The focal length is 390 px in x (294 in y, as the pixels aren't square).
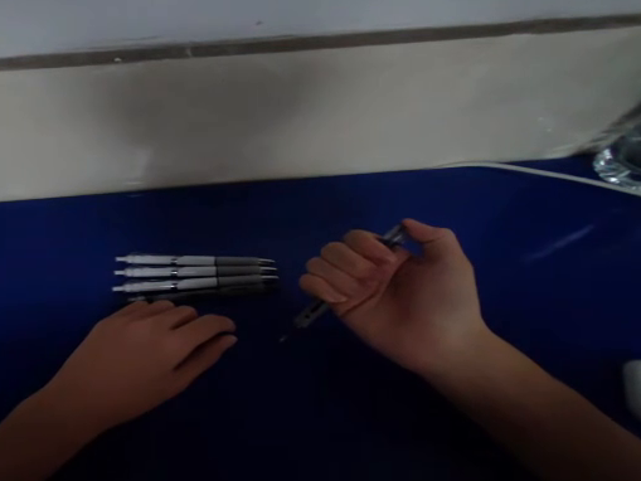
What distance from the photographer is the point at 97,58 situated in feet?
0.834

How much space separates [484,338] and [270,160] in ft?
0.903

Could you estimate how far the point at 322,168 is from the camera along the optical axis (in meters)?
0.455

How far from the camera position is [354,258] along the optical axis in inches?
11.53

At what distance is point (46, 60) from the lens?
0.239 meters

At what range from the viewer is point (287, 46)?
1.004ft

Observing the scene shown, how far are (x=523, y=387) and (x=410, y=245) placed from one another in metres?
0.121

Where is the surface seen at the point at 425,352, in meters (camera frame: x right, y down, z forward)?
(0.056, 0.087, 0.274)

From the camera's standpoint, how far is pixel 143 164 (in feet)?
1.221

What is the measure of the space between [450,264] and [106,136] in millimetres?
322

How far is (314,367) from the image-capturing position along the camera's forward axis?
0.322 m

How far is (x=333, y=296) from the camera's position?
0.963ft

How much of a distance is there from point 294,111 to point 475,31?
15.2 cm

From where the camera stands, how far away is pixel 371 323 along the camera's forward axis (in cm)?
29.3

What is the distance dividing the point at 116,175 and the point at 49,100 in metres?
0.114

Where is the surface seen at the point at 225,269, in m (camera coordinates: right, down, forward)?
(-0.085, 0.035, 0.351)

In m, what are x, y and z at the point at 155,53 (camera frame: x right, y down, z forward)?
(-0.121, -0.189, 0.269)
